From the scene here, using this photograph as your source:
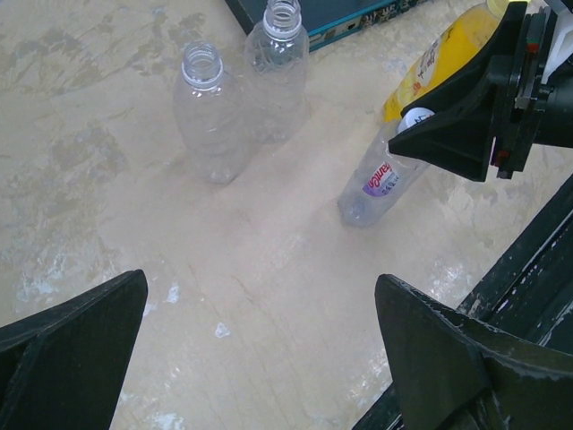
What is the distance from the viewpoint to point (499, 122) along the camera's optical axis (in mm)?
252

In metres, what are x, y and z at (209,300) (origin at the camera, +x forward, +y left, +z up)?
(0.444, 0.090, -0.099)

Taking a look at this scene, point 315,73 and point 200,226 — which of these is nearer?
point 200,226

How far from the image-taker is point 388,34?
22.20 inches

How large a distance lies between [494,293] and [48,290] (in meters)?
0.53

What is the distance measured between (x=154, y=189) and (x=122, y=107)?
12.0cm

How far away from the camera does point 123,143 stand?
0.48m

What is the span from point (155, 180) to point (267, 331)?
22.6cm

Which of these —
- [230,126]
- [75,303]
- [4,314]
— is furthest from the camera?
[4,314]

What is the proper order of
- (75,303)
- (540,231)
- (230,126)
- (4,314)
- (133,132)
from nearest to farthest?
(75,303), (230,126), (4,314), (133,132), (540,231)

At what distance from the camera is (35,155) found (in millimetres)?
461

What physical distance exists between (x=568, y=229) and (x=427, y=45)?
0.32 metres

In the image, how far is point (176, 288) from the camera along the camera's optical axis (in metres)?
0.44

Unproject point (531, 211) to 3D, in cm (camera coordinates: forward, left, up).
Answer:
(52.2, -32.9, 0.4)

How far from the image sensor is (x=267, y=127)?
0.46 metres

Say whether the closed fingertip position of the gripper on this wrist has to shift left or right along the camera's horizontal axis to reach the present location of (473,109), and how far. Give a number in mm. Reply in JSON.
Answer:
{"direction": "right", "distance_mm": 135}

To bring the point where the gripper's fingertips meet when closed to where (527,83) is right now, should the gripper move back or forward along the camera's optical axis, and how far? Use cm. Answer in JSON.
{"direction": "forward", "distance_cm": 7.5}

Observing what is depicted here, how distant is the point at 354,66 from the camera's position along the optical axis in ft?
1.78

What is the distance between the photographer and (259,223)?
47.3cm

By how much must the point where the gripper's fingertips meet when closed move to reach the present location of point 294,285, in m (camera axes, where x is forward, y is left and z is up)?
(0.311, -0.019, -0.058)

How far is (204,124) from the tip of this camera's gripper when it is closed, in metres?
0.22

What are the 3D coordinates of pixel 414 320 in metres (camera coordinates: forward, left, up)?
(0.109, -0.036, -0.030)

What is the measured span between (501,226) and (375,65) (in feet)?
0.91

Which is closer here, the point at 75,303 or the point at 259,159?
the point at 75,303

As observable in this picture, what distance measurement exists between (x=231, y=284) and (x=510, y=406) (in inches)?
15.87

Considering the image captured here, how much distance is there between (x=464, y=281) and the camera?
486 millimetres

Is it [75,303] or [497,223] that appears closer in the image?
[75,303]
